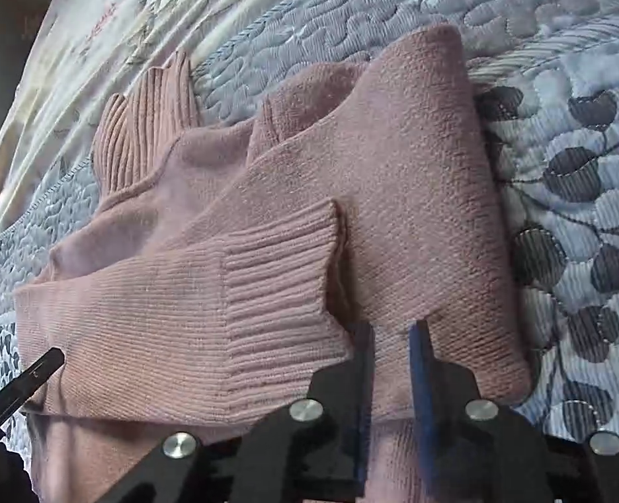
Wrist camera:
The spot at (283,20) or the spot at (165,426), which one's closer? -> The spot at (165,426) is closer to the camera.
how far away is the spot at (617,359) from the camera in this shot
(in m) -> About 0.099 m.
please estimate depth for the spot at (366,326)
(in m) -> Estimated at 0.144 m.
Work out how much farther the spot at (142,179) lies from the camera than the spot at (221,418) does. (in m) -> 0.127 m more distance.
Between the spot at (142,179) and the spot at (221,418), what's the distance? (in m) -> About 0.212 m.
